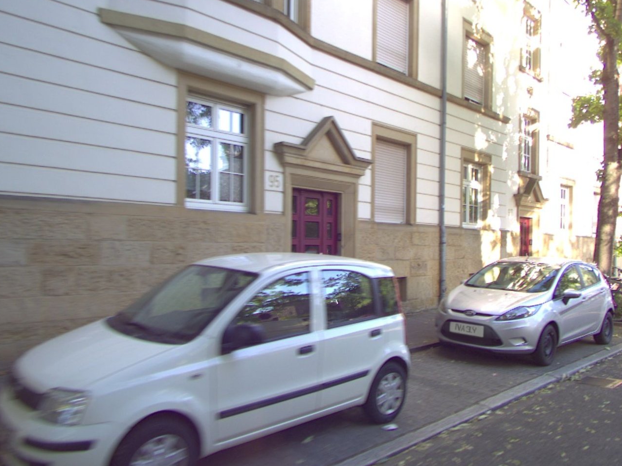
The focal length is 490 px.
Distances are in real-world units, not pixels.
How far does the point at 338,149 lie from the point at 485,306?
3.90m

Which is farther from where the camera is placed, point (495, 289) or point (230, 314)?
point (495, 289)

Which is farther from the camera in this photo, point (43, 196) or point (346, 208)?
point (346, 208)

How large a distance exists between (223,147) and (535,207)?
10.8 m

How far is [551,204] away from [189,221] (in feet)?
43.3

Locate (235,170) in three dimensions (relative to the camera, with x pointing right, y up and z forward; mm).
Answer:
(-1240, 987, 8023)

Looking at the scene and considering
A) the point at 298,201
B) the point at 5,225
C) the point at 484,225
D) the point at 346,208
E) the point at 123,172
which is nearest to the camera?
the point at 5,225

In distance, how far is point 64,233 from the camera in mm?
5879

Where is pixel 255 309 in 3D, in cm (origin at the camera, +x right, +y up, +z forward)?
(-53, -71, 461)

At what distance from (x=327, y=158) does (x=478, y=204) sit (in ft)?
20.3

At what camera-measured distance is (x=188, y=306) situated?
3515 mm

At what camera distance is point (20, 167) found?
5.62m

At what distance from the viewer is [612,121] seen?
11129mm

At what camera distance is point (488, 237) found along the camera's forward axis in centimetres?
1305

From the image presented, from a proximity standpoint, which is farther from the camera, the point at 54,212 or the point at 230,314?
the point at 54,212

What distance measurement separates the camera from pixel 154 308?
12.0ft

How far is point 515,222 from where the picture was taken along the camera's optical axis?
14.3 meters

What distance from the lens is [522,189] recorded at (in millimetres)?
14466

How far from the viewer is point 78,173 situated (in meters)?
6.06

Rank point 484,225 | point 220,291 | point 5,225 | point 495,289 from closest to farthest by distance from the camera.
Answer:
point 220,291 → point 5,225 → point 495,289 → point 484,225

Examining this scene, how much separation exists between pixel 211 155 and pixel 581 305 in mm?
6111

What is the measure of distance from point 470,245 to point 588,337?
403 cm

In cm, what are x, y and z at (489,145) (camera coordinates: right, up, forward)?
(479, 227, 1324)
